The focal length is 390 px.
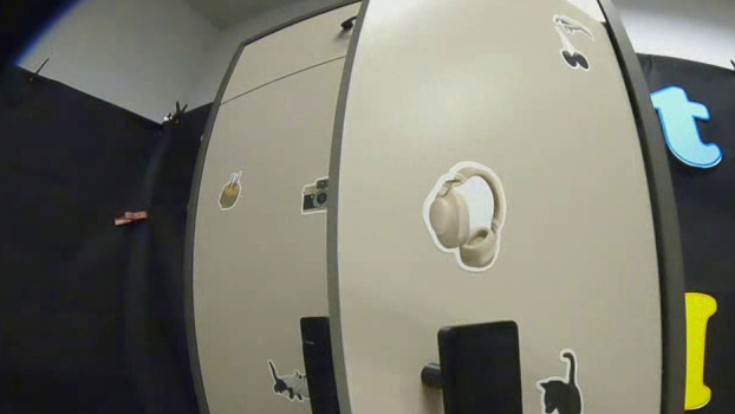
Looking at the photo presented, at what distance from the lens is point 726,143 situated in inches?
19.74

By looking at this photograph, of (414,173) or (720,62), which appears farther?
(720,62)

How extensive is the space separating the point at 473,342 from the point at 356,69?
0.124 meters

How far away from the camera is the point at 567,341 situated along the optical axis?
4.60 inches

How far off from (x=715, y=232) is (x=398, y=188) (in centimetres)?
67.1

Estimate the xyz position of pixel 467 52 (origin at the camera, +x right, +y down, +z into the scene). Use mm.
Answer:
(37, -80, 155)

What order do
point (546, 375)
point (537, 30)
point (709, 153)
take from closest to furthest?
point (546, 375) → point (537, 30) → point (709, 153)

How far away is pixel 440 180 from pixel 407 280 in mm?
42

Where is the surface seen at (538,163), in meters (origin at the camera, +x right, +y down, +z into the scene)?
(0.065, -0.022, 0.138)

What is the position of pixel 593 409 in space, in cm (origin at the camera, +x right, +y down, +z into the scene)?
(8.5, 8.8, 10.7)

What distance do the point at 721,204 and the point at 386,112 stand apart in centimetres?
69.8

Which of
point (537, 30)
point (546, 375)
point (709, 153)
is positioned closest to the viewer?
point (546, 375)

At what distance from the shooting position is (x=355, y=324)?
11.2 centimetres

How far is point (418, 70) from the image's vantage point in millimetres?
149

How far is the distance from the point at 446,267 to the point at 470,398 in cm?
4.9

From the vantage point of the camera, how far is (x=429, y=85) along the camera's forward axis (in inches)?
5.76

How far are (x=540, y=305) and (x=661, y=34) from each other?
107.9 cm

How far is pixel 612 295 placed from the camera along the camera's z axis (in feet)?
0.402

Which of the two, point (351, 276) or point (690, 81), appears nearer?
point (351, 276)

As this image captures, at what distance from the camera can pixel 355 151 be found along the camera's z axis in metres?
0.133

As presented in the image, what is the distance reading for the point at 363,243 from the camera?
121 mm

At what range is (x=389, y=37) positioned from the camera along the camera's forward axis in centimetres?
15.5

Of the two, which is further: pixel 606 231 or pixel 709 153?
pixel 709 153
